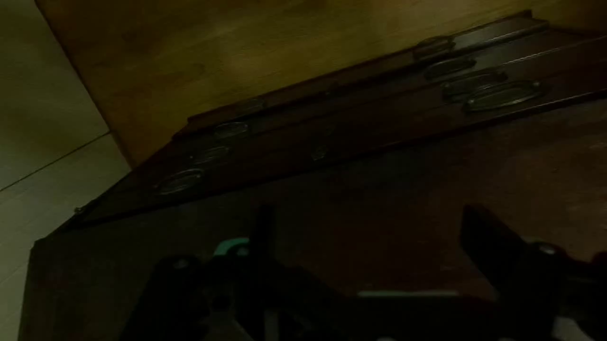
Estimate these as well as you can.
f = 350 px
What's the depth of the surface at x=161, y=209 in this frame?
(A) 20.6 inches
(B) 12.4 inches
A
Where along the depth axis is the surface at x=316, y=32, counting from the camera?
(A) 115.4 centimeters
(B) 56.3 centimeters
A
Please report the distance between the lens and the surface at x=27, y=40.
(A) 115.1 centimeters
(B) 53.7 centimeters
A
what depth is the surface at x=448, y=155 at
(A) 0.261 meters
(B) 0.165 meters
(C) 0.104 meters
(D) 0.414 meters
D
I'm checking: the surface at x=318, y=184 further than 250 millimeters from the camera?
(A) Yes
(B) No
A
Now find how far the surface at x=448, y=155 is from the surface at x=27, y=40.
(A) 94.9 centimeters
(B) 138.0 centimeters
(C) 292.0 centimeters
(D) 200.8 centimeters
B
